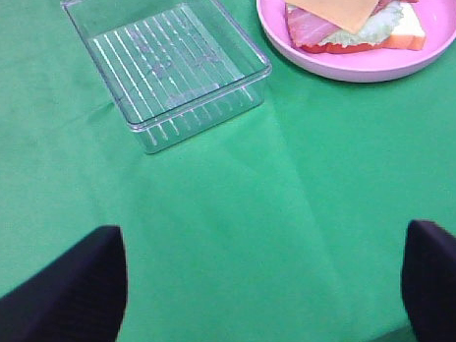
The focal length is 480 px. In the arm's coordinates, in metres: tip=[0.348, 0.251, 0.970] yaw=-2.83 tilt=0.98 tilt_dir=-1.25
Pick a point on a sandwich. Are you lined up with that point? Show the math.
Sandwich: at (341, 9)
Spot straight below the gripper: below the picture
Error right in the picture ≈ 0.082 m
Error up in the picture ≈ 0.339 m
Picture right, in the arm's axes = (cos(yaw), sin(yaw)) = (cos(-2.83), sin(-2.83)) = (-0.952, -0.307)
Picture up, in the arm's axes = (-sin(yaw), cos(yaw)) = (0.307, -0.952)
Move = error right * picture right + error up * picture up = 0.082 * (-0.952, -0.307) + 0.339 * (0.307, -0.952) = (0.026, -0.348) m
New position = tip + move = (0.348, 0.251) + (0.026, -0.348) = (0.374, -0.097) m
Length of the move = sqrt(0.026^2 + (-0.348)^2) = 0.349 m
Lined up (within 0.02 m)? 0.349 >= 0.02, so no
